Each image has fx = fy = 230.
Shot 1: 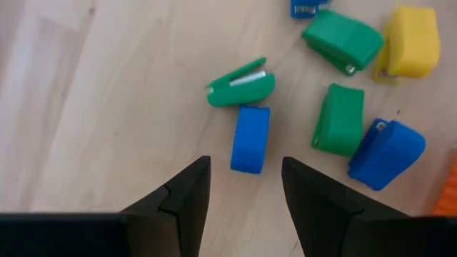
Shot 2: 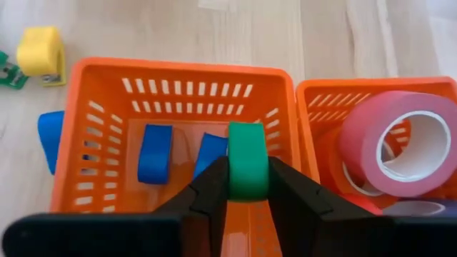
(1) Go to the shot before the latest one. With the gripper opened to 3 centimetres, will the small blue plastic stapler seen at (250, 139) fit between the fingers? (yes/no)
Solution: Yes
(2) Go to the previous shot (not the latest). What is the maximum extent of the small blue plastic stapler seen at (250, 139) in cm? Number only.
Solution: 3.7
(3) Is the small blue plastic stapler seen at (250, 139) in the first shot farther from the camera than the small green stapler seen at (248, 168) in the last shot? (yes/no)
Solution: Yes
